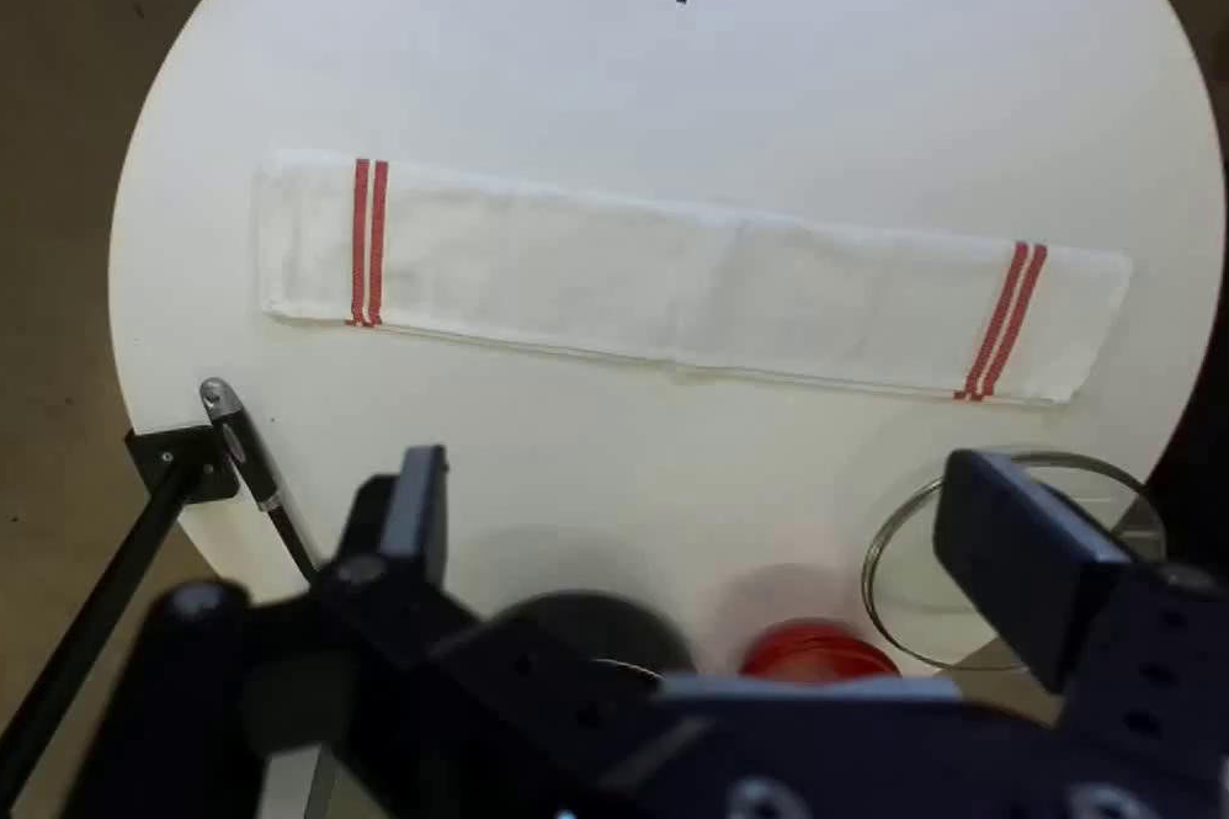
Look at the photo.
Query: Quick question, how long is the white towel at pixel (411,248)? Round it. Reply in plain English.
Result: I make the white towel at pixel (411,248) about 67 centimeters.
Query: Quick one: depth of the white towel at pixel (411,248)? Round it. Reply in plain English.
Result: I'd say 71 centimeters.
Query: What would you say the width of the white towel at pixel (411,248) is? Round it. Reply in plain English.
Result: Probably around 13 centimeters.
